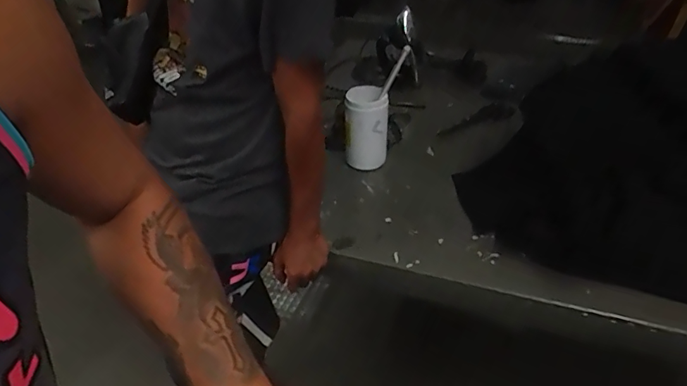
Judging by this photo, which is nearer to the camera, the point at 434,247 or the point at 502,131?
the point at 434,247

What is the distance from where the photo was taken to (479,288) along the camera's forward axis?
0.834m

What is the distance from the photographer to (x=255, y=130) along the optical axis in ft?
2.440

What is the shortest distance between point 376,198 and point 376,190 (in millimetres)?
20

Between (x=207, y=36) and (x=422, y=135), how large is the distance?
66.4cm

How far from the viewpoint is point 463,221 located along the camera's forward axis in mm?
969

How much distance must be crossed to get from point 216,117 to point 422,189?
0.478m

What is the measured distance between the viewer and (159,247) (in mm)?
416

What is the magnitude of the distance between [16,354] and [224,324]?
7.64 inches

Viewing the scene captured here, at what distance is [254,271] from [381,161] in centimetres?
39.4

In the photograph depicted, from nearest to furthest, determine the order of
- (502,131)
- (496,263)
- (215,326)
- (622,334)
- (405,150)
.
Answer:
(215,326) < (622,334) < (496,263) < (502,131) < (405,150)

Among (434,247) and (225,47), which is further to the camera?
(434,247)

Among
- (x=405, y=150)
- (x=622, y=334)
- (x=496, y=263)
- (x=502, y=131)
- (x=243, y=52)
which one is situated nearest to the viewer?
(x=243, y=52)

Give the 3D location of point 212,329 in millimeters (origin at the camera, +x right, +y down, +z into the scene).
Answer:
(-108, 112, 401)

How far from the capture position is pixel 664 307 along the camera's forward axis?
2.531 feet

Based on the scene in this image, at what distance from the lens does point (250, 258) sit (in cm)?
93.1

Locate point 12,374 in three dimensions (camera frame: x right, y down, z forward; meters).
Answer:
(-0.151, 0.083, 0.222)

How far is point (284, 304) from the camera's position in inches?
70.23

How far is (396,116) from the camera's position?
1346 mm

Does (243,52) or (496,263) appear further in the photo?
(496,263)

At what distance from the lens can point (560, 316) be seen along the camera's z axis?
2.673 feet

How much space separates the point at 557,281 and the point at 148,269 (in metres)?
0.702

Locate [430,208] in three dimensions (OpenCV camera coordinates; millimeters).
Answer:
(180, 32, 1008)
